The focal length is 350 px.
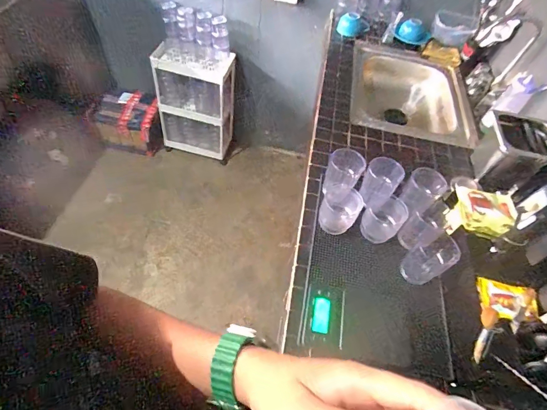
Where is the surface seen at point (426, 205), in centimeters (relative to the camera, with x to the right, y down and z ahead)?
(34.4, 0.1, 78.3)

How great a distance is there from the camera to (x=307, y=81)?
192.2 centimetres

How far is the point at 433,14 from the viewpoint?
4.668ft

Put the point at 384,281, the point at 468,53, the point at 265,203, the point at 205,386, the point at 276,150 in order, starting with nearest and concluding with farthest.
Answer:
1. the point at 205,386
2. the point at 384,281
3. the point at 468,53
4. the point at 265,203
5. the point at 276,150

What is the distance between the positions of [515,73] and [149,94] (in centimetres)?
179.8

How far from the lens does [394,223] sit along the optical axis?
78.8cm

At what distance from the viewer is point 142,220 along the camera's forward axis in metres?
1.841

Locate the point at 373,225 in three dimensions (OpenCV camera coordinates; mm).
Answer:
(229, 48, 793)

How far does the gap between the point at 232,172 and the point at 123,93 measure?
0.824 m

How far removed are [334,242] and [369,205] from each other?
11.8cm

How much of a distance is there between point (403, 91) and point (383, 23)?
1.081ft

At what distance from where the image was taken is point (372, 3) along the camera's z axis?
1441mm

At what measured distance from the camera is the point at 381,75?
136.6cm

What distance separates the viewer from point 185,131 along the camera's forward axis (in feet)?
6.611

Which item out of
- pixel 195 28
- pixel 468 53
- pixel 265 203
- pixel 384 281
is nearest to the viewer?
pixel 384 281

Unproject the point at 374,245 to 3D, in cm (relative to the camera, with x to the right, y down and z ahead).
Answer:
(23.2, 9.2, 79.2)

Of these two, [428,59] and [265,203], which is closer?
[428,59]

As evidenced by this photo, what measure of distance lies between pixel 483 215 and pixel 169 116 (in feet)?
5.500

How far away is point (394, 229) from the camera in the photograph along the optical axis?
0.786 metres

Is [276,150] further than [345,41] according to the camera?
Yes

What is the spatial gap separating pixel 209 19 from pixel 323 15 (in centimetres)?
53.3

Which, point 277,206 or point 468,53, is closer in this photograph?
point 468,53

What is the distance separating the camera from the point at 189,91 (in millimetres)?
1832
